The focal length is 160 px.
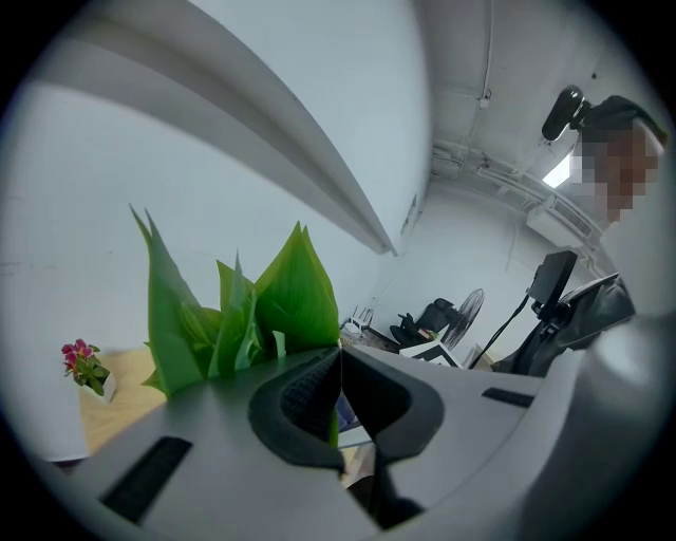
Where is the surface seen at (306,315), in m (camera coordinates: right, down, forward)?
(-0.021, 0.030, 0.101)

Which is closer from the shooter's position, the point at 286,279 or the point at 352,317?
the point at 286,279

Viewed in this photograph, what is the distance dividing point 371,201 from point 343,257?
19.31 inches

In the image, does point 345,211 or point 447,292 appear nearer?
point 345,211

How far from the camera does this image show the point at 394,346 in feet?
8.06

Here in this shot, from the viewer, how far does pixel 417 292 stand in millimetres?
2430

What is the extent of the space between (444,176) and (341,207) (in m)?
2.86

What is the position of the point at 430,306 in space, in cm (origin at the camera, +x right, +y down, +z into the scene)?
(147.8, 59.2, 230.4)

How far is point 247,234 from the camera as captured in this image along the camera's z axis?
0.48 meters

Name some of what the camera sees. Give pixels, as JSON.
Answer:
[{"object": "green leaf strip", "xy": [335, 423]}, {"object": "leaves", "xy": [249, 302]}]

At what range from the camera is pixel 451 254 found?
2.29m

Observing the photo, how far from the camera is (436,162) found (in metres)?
2.14

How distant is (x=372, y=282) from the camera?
2.33 m

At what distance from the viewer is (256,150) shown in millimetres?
366

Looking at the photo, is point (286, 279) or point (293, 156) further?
point (293, 156)

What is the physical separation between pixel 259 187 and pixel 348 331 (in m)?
1.74

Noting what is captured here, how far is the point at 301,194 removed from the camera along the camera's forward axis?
0.59 metres

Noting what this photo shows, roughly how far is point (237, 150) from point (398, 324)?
9.218ft
